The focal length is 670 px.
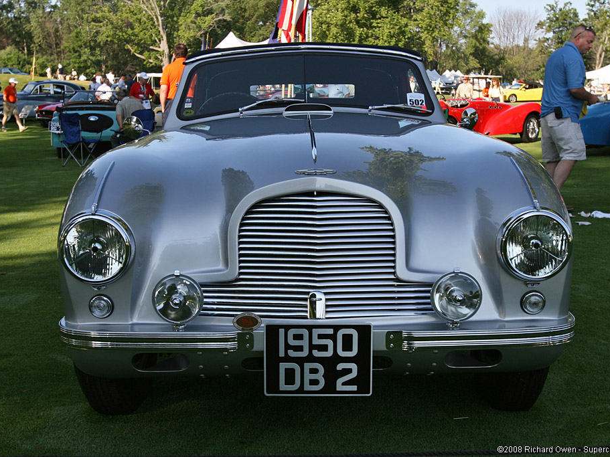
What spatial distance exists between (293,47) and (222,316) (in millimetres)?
2212

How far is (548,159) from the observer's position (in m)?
7.31

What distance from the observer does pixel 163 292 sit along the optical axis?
2425 millimetres

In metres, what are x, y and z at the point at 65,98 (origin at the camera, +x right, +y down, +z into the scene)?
(-8.99, -4.91, 25.24)

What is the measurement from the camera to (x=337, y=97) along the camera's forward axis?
3.94 metres

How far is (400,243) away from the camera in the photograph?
245 centimetres

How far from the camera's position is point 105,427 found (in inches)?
111

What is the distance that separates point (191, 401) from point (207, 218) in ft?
3.40

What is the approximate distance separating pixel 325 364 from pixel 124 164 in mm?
1167

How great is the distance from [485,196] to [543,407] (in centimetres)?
107

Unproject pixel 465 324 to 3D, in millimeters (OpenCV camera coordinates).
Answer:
(578, 345, 2436)

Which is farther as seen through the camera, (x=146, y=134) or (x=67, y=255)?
(x=146, y=134)

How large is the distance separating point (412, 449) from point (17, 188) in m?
8.79

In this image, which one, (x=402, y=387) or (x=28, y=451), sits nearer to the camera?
(x=28, y=451)

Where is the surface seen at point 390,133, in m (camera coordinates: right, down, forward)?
(0.40, -0.45, 3.18)

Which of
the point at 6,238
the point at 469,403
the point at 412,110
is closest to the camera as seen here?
the point at 469,403

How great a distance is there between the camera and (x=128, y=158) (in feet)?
9.21

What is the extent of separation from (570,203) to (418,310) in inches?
248

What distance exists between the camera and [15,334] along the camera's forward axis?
3.95 m

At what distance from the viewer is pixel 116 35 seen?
51.0 metres

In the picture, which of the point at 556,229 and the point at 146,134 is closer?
the point at 556,229

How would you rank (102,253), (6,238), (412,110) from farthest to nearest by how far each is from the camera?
1. (6,238)
2. (412,110)
3. (102,253)

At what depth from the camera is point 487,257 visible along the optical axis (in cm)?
249
